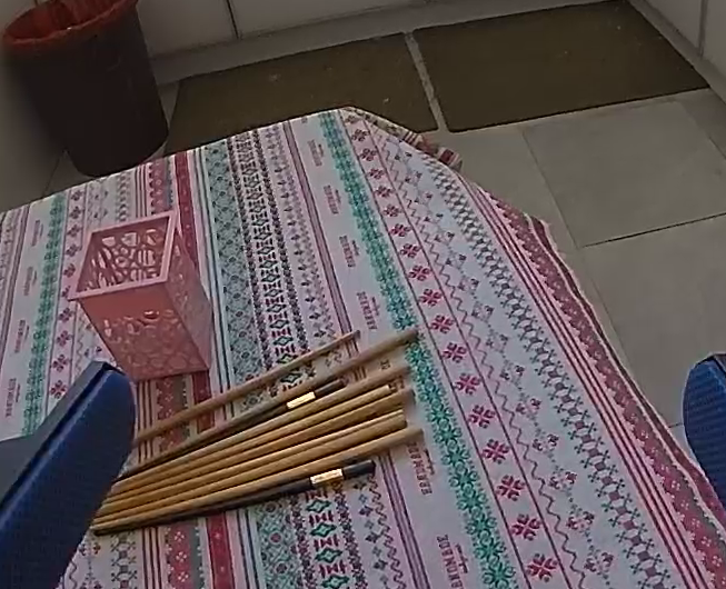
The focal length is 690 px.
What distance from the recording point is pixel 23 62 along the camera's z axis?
1.04 meters

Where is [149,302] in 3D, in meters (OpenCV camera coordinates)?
(-0.149, 0.009, 0.465)

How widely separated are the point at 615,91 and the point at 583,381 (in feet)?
2.78

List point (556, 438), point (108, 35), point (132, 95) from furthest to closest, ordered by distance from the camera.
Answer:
point (132, 95) > point (108, 35) > point (556, 438)

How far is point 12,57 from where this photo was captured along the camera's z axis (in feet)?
3.45

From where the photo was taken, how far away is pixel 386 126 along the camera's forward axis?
28.02 inches

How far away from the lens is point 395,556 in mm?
400

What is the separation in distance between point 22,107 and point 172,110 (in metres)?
0.32

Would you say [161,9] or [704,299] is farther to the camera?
[161,9]

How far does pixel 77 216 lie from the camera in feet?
2.24

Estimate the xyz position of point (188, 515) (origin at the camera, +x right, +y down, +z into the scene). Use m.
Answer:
(-0.117, 0.151, 0.437)

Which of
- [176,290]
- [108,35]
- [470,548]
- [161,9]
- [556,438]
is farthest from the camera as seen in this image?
[161,9]

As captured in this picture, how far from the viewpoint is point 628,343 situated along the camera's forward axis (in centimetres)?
78.3

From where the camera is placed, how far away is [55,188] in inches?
48.18

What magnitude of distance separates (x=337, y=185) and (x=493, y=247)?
17.2 centimetres

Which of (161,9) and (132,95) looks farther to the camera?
(161,9)

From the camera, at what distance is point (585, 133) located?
1063mm

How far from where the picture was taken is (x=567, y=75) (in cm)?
119.0

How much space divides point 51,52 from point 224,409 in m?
0.82

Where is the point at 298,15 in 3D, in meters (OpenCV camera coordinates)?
(-0.138, -0.565, 1.313)

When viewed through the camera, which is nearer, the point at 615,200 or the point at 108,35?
the point at 615,200

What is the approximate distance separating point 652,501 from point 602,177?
0.70 m

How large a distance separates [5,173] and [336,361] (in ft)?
2.85
